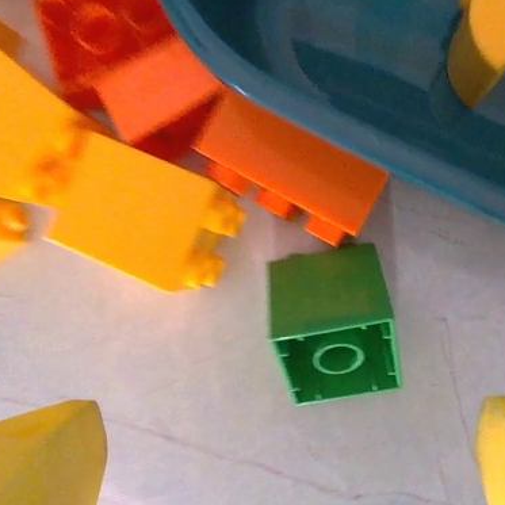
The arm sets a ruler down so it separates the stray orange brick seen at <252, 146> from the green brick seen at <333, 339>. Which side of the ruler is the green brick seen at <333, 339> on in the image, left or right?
right

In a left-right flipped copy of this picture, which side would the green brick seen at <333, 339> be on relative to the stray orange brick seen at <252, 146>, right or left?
left

